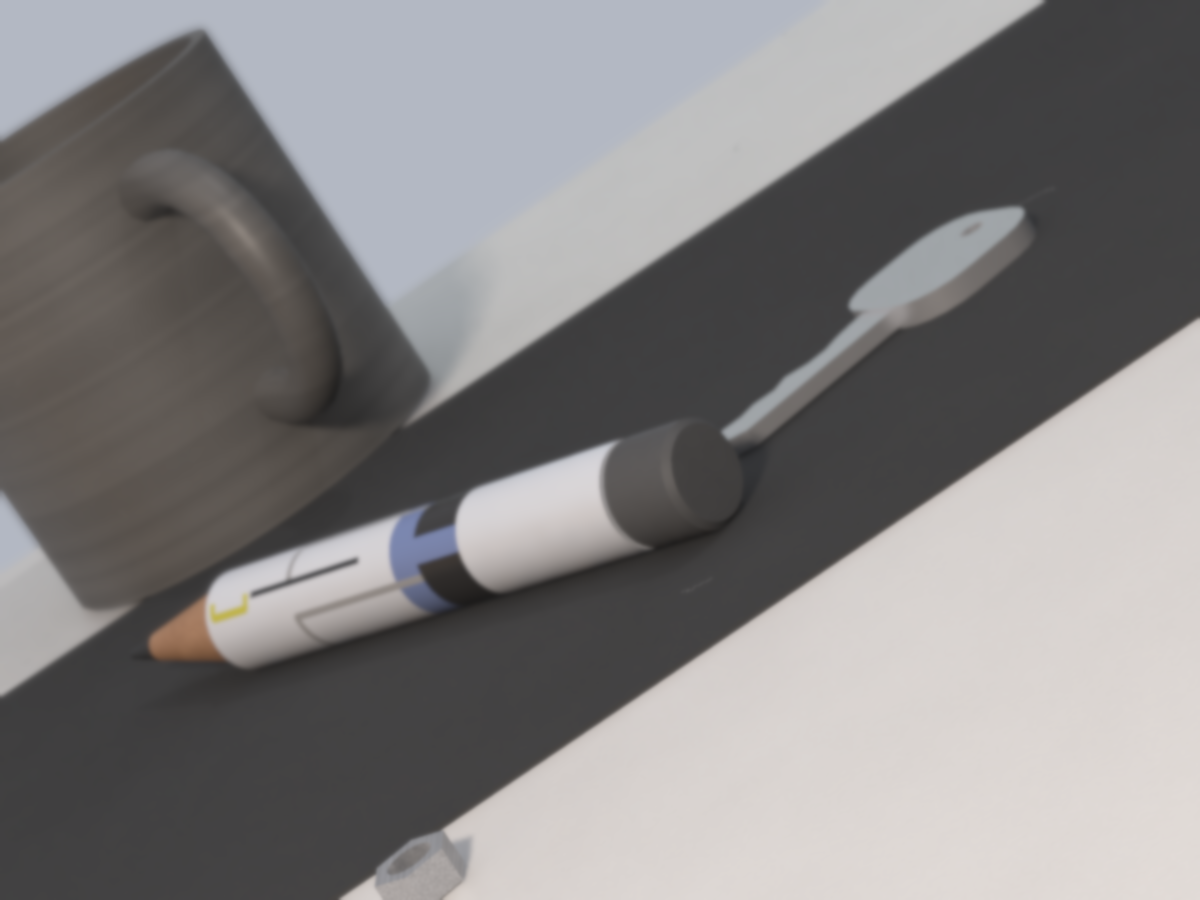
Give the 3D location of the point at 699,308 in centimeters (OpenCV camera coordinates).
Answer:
(1.7, -2.4, 59.0)

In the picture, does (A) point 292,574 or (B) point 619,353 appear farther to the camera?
(B) point 619,353

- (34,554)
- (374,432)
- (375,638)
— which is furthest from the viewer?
(34,554)

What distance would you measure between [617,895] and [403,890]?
0.127 ft

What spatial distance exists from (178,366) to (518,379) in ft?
0.200

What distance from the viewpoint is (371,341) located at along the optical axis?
0.642m

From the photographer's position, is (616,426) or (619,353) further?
(619,353)

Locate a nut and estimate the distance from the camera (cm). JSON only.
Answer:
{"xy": [421, 870], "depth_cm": 41.4}

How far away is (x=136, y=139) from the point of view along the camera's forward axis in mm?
613

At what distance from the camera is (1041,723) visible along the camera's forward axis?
14.22 inches

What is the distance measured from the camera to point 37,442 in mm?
626

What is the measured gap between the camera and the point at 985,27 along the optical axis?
0.659 meters

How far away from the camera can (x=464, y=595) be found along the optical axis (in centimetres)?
50.5

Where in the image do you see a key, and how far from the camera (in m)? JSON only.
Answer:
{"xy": [897, 305], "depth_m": 0.510}

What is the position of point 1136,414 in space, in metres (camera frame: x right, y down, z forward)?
(0.066, -0.004, 0.426)

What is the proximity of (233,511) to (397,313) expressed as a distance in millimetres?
121

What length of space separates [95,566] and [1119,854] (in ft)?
1.126

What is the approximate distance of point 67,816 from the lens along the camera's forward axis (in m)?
0.536

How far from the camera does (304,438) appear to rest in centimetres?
62.6
